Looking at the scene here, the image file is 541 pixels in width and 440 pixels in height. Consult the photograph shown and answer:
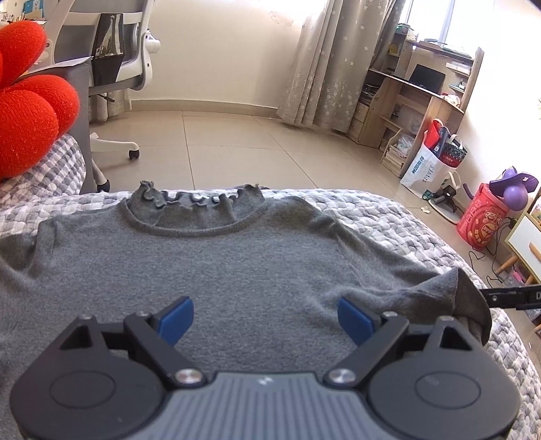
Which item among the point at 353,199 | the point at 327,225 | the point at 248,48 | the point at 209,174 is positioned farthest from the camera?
the point at 248,48

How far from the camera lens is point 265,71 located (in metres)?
1.93

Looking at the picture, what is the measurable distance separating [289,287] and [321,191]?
8.12 inches

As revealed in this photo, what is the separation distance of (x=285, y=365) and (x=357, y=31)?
2.34 metres

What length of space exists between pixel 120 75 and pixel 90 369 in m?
0.97

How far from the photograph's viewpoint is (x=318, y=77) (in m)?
1.83

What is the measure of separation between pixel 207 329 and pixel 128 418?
12.5 cm

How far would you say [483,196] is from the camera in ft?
3.84

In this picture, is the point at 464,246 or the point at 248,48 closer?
the point at 464,246

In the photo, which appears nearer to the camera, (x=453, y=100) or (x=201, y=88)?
(x=453, y=100)

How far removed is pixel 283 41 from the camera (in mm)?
1795

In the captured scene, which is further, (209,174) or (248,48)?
(248,48)

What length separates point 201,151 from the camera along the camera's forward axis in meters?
1.34

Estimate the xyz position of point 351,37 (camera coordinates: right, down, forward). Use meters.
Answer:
(0.656, -1.478, 1.660)

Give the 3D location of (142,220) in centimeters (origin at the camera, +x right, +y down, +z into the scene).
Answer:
(-12.0, -0.1, 22.5)

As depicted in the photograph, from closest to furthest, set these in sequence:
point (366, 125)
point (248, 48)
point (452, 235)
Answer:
point (452, 235) → point (248, 48) → point (366, 125)

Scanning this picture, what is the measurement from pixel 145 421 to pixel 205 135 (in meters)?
1.64

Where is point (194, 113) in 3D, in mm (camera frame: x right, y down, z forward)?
(-589, -840, 1869)

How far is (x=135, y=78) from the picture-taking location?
0.80m

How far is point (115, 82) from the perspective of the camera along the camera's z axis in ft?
2.34

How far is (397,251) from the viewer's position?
293 millimetres

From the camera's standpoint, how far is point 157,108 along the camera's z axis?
5.838 ft

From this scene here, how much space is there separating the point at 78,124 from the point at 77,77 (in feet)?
0.43
